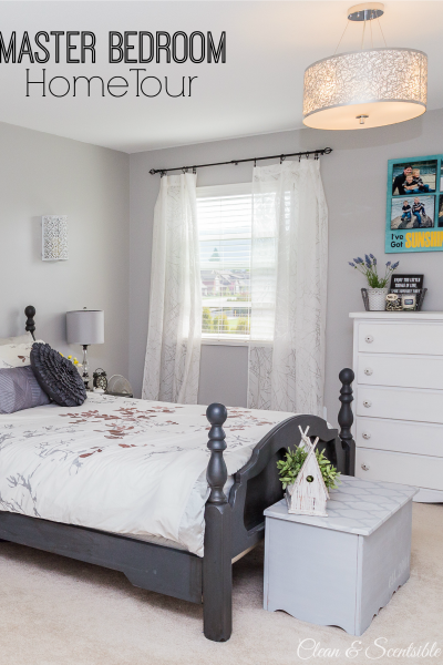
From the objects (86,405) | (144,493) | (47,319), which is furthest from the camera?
(47,319)

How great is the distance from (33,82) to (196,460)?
250cm

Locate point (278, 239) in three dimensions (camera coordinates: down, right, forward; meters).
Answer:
(-0.70, 0.43, 4.78)

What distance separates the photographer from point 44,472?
2.61 m

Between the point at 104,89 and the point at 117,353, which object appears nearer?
the point at 104,89

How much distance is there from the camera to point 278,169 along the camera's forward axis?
480 centimetres

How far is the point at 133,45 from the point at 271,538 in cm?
244

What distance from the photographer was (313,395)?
4605mm

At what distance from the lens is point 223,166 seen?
5.10 m

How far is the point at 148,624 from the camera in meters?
2.38

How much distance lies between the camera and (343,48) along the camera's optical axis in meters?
3.21

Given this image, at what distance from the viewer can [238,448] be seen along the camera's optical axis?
2633 mm

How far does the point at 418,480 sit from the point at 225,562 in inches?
79.2

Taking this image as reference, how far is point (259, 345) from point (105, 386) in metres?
1.25

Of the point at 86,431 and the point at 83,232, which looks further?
the point at 83,232

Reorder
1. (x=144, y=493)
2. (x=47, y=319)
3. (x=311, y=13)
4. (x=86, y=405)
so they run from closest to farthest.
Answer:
1. (x=144, y=493)
2. (x=311, y=13)
3. (x=86, y=405)
4. (x=47, y=319)

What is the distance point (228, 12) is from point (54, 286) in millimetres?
2675

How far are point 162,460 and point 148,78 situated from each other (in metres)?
2.28

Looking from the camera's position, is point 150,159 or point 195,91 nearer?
point 195,91

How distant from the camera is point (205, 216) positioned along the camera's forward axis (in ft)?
17.2

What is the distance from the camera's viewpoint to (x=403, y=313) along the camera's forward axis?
3891 millimetres

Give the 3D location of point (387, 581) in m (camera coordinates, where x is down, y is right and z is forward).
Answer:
(0.99, 0.66, 2.52)

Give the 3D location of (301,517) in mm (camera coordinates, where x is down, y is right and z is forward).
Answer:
(697, 303, 2381)
